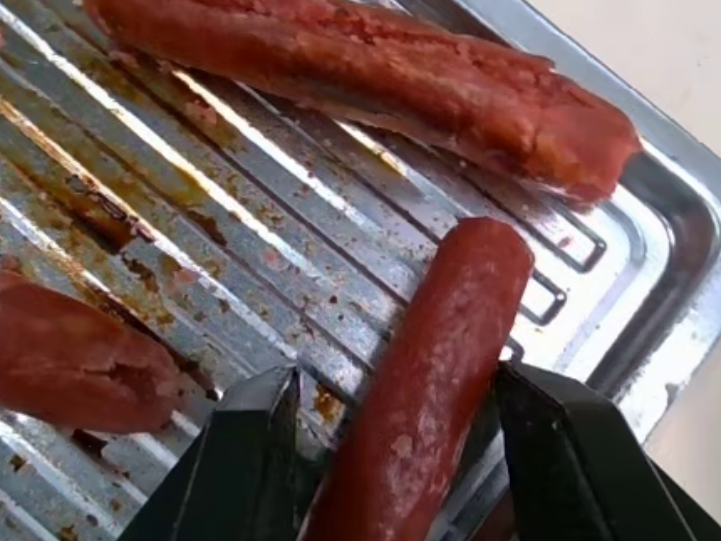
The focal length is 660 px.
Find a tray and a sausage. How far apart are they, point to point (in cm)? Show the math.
Tray: at (245, 225), depth ≈ 12.0 cm
Sausage: at (472, 96), depth ≈ 11.1 cm
Offset across the image ≈ 4.5 cm
Depth offset = 12.0 - 11.1 = 0.9 cm
Total distance = √(offset across the image² + depth offset²) = √(4.5² + 0.9²) = 4.6 cm
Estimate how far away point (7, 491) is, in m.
0.103
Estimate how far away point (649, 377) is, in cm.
11.7
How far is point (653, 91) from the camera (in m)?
0.137
